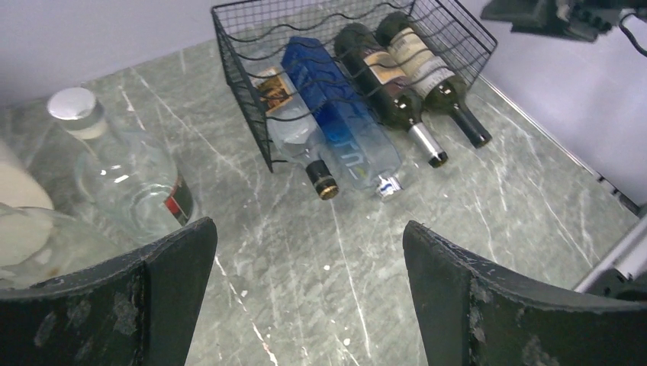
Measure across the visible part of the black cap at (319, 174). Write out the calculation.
Actual size ≈ 5.3 cm
Endpoints: (313, 162), (332, 197)
Size in pixels = √((332 - 313)² + (197 - 162)²) = 40 px
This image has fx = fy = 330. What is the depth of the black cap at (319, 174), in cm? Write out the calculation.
Depth = focal length × actual size / size in pixels = 330 × 5.3 / 40 = 43.7 cm
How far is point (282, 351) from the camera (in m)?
0.392
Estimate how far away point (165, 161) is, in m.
0.347
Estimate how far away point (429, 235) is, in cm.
12.1
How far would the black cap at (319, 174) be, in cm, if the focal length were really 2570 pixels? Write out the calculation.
Depth = focal length × actual size / size in pixels = 2570 × 5.3 / 40 = 340.5 cm
